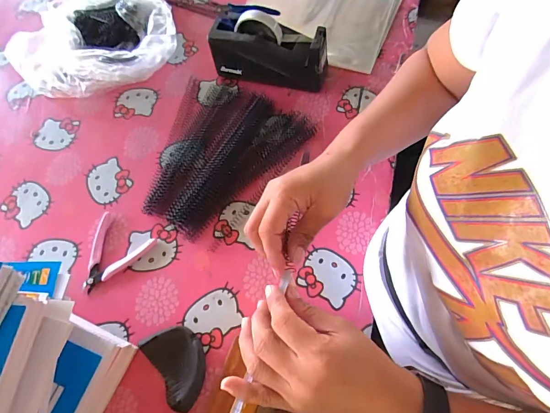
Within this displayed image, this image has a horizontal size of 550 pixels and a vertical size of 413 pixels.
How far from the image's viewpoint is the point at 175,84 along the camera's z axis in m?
0.66

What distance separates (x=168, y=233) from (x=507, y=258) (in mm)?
444

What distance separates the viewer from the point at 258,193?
553mm

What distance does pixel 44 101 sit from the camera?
66.4 centimetres

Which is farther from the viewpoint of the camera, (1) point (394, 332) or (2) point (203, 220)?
(2) point (203, 220)

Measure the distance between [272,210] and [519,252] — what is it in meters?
0.17

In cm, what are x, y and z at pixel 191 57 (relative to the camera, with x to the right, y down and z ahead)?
(-17.0, -30.3, 68.9)

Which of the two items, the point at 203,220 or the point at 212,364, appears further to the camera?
the point at 203,220

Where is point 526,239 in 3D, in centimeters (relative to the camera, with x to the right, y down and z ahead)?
(15.6, 2.1, 21.0)

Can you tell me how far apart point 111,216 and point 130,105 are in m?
0.23

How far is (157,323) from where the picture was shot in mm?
476

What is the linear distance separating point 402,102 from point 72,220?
0.52 m

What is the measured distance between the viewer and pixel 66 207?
0.57m

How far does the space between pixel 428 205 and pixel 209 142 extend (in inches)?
16.22

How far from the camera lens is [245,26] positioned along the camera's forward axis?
22.28 inches

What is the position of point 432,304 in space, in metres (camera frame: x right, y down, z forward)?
(0.144, 0.089, 0.310)

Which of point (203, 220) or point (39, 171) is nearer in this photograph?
point (203, 220)

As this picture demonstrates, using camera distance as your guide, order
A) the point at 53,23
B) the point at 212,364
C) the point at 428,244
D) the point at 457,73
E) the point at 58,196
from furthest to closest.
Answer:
the point at 53,23 → the point at 58,196 → the point at 212,364 → the point at 457,73 → the point at 428,244

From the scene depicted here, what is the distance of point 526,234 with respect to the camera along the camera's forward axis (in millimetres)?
210

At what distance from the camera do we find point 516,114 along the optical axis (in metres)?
0.21

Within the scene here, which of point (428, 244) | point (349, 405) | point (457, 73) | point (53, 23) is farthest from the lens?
point (53, 23)

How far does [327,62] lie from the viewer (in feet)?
2.14
